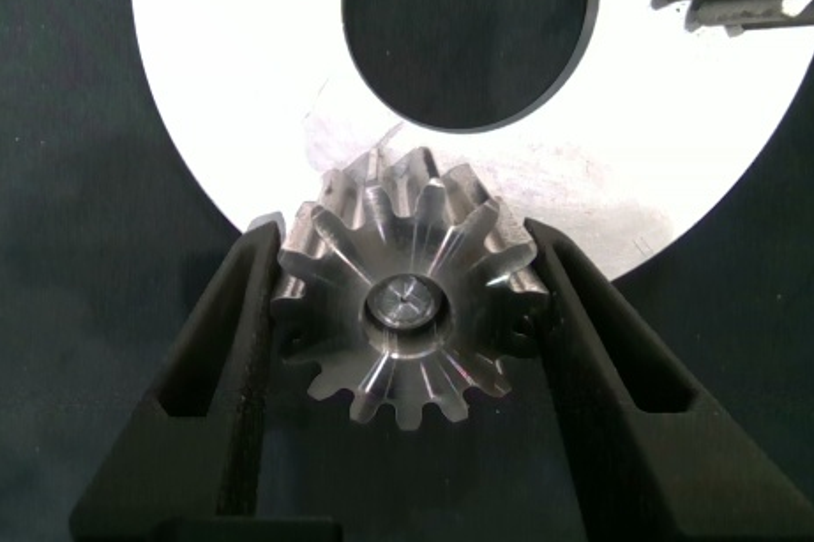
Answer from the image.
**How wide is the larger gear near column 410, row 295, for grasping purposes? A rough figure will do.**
The larger gear near column 410, row 295: about 5 centimeters.

